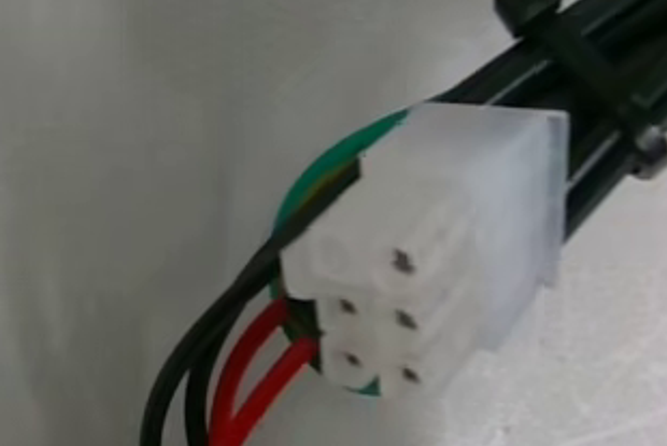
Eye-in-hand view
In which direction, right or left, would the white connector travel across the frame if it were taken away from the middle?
right
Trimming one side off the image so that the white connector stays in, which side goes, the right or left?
left
